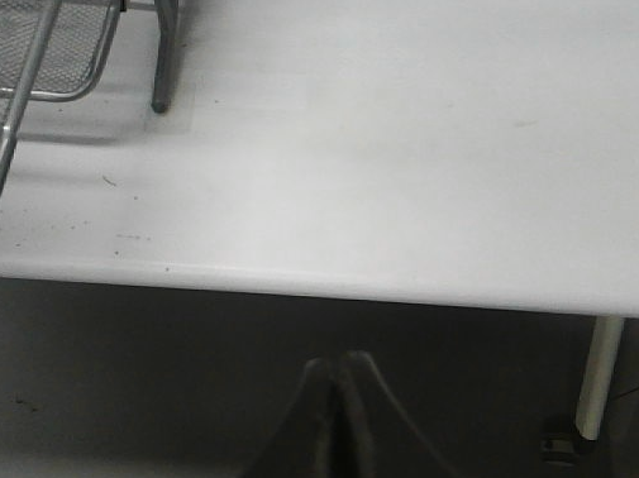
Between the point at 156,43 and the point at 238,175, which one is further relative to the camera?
the point at 156,43

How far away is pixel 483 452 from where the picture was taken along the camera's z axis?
1018mm

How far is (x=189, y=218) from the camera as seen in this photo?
0.384 metres

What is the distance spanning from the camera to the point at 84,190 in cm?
39.1

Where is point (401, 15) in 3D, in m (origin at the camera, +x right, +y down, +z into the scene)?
(0.060, -0.162, 0.452)

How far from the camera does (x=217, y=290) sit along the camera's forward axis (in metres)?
0.375

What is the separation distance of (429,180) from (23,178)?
0.833 feet

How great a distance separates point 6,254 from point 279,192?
16.4 cm

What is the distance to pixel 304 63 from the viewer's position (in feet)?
1.420

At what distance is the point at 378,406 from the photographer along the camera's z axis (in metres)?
0.091

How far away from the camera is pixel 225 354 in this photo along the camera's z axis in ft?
3.510

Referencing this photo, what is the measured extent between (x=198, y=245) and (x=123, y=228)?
4.7 cm

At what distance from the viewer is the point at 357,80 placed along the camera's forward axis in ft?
1.404

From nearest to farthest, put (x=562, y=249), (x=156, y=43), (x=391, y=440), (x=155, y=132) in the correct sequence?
(x=391, y=440) < (x=562, y=249) < (x=155, y=132) < (x=156, y=43)

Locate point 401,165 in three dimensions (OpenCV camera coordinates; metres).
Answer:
(0.053, -0.048, 0.401)

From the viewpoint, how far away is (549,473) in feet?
3.283

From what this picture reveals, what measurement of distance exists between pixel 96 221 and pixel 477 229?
0.233 meters

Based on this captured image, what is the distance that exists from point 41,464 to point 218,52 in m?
0.850

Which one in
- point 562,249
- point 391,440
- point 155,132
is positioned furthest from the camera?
point 155,132

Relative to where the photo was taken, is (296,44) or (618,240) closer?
(618,240)

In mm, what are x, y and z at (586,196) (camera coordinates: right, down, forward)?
(169, -27, 393)

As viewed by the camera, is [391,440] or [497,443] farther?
[497,443]

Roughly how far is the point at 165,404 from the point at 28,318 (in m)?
0.290
